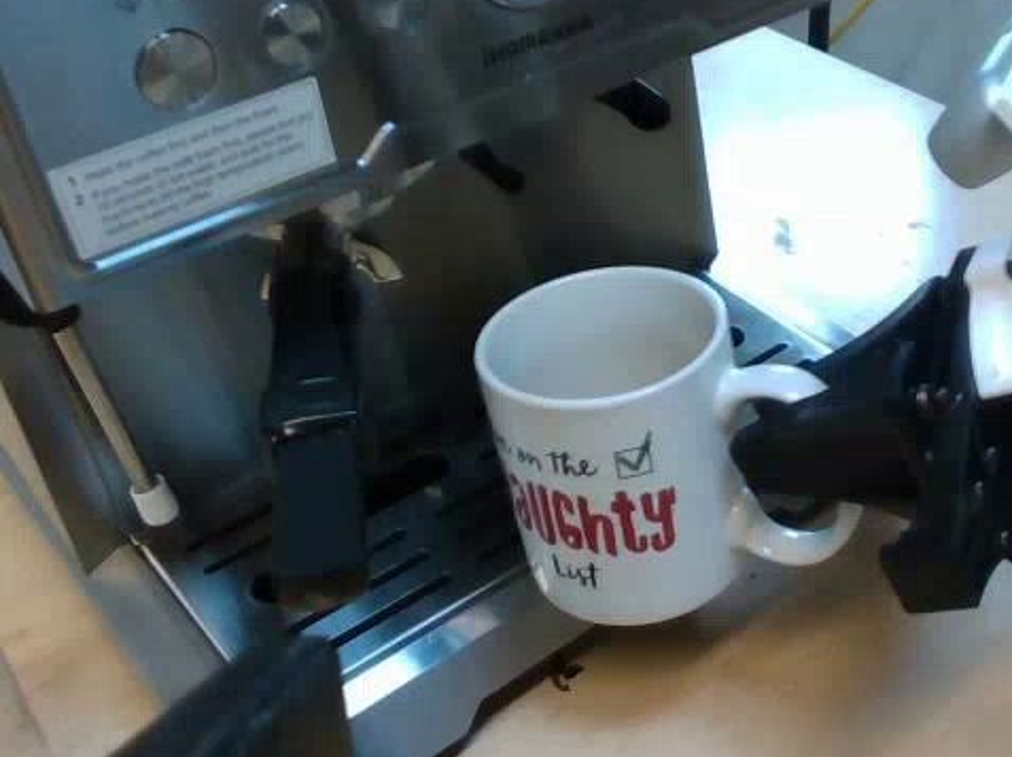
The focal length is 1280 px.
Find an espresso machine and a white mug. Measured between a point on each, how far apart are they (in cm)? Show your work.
Espresso machine: pixel (312, 117), depth ≈ 33.3 cm
White mug: pixel (639, 418), depth ≈ 37.9 cm
Offset across the image ≈ 11.3 cm
Depth offset = 37.9 − 33.3 = 4.6 cm
Distance = √(offset across the image² + depth offset²) = √(11.3² + 4.6²) = 12.2 cm
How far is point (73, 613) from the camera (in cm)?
53.3
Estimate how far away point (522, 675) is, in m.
0.51
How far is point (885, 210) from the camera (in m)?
0.77
